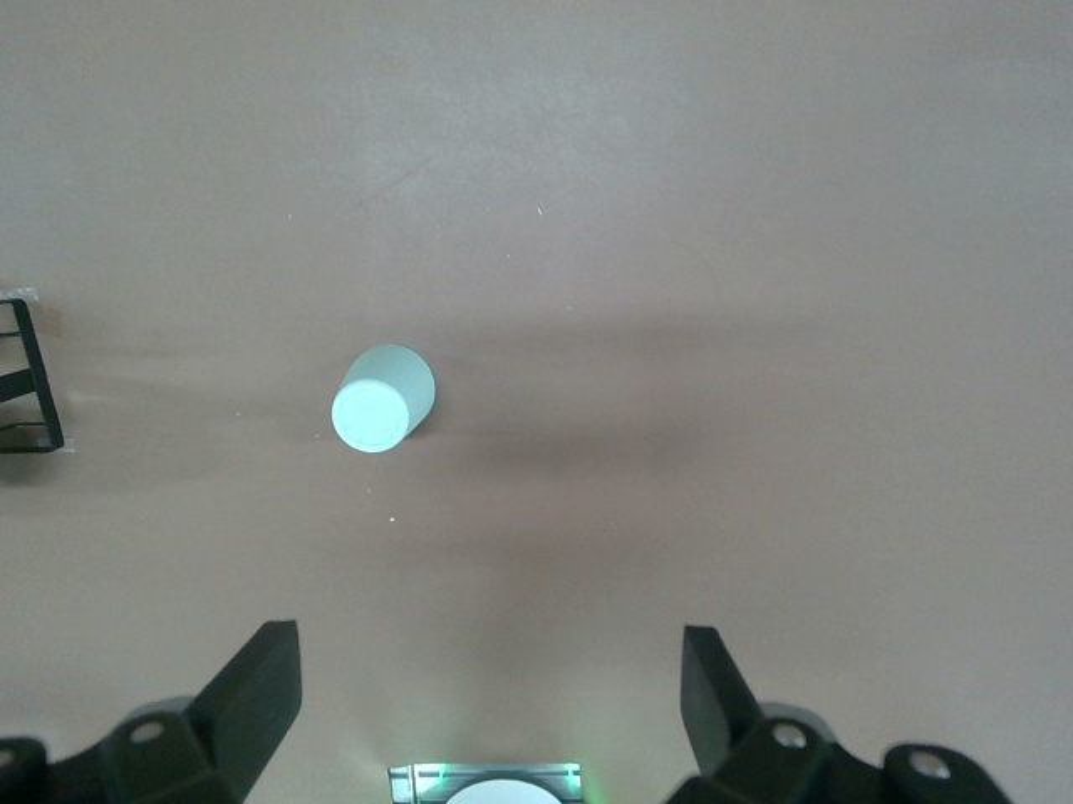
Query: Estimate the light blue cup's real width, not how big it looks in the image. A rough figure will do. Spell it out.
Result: Seven centimetres
